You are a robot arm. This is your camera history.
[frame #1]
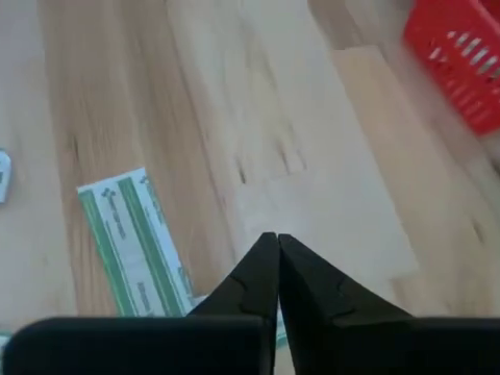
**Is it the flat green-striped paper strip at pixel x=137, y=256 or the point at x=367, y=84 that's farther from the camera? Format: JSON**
{"value": "point at x=367, y=84"}

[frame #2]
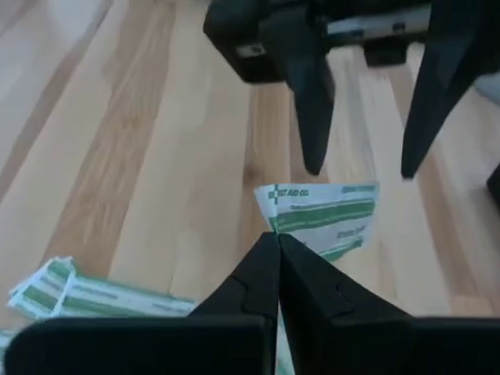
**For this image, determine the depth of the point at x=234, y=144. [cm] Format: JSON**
{"value_cm": 31.7}

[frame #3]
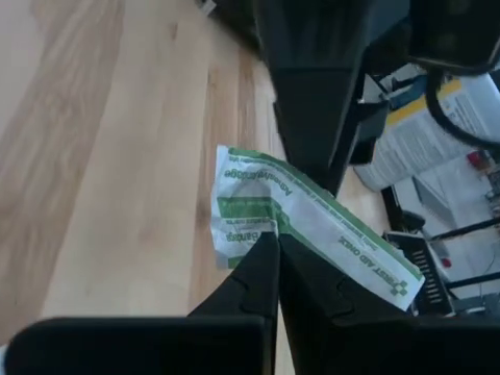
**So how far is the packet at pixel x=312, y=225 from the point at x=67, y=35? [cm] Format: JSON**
{"value_cm": 23.3}

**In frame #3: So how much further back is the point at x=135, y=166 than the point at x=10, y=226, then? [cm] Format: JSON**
{"value_cm": 7.2}

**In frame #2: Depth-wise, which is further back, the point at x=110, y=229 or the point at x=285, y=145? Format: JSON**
{"value": "point at x=285, y=145"}

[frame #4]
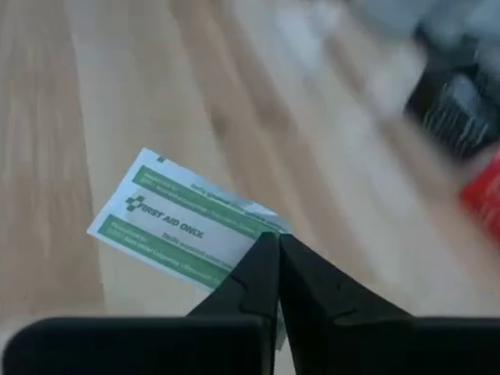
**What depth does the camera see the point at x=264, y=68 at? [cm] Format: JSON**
{"value_cm": 30.1}

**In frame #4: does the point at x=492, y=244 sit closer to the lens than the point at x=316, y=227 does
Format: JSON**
{"value": false}

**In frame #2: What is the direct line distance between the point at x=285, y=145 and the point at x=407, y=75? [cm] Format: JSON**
{"value_cm": 22.9}

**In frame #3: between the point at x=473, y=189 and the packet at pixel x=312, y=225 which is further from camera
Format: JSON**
{"value": "point at x=473, y=189"}

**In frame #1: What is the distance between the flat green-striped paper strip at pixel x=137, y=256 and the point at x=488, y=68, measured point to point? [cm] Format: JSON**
{"value_cm": 21.5}

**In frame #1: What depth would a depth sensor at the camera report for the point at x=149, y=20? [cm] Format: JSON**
{"value_cm": 21.4}

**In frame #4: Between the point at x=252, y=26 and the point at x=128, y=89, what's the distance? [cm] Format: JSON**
{"value_cm": 16.3}

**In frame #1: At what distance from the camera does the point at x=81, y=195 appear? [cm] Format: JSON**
{"value_cm": 17.1}

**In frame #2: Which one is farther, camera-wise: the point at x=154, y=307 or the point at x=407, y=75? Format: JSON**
{"value": "point at x=407, y=75"}

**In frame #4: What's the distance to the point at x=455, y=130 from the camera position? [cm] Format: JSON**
{"value_cm": 32.3}

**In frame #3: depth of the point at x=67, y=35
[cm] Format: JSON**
{"value_cm": 24.0}

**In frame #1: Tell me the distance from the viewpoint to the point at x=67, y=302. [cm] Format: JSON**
{"value_cm": 15.4}

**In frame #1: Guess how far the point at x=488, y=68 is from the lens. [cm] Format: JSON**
{"value_cm": 19.0}

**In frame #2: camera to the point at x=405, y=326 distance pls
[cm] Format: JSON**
{"value_cm": 3.6}

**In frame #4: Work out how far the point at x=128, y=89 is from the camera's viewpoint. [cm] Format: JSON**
{"value_cm": 22.9}

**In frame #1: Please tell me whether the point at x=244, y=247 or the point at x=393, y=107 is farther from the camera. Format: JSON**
{"value": "point at x=393, y=107"}

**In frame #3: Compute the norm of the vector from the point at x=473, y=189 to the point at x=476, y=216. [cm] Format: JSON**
{"value_cm": 48.8}

